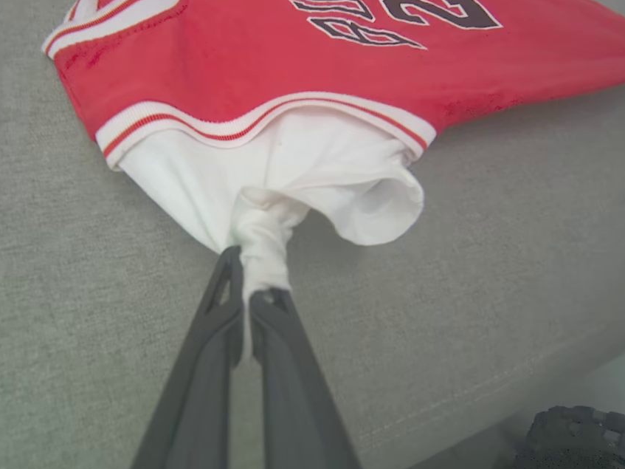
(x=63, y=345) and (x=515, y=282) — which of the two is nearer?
(x=63, y=345)

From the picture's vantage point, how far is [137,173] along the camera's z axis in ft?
0.446

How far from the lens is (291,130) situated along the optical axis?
0.162 metres

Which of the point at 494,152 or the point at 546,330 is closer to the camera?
the point at 546,330

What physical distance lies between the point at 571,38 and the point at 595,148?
96 mm

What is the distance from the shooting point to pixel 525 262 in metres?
0.211

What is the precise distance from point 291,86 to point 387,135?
6.0 centimetres

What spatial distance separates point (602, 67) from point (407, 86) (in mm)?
166

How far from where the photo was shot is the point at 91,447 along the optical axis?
117 mm

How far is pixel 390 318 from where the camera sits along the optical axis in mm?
175

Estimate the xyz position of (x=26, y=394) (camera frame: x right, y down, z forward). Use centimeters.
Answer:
(-10.3, 5.9, 11.7)

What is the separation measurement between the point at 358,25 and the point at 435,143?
94mm

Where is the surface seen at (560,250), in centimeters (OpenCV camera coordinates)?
(14.1, 0.9, 22.2)

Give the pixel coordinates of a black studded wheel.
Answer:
(603, 456)

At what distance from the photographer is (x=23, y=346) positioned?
12.2cm

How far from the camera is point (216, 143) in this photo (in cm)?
15.0

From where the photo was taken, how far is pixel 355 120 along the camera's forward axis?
0.554ft

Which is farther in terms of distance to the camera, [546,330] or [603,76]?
[603,76]
